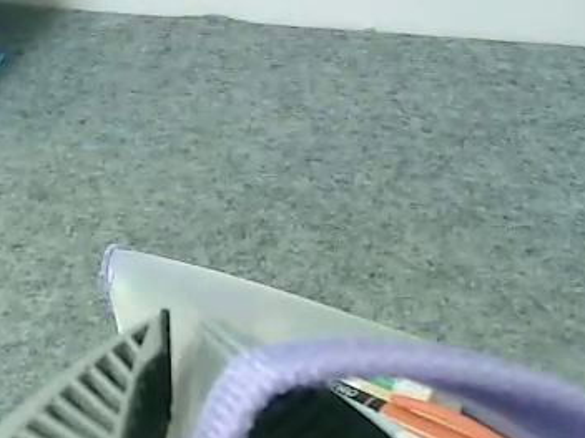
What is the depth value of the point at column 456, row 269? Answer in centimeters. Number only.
36.4

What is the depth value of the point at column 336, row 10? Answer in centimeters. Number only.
51.0

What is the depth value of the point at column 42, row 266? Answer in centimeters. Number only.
35.0

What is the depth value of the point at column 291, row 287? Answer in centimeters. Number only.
35.0

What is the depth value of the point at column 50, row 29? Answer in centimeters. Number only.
50.1

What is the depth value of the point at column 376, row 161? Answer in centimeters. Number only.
41.8

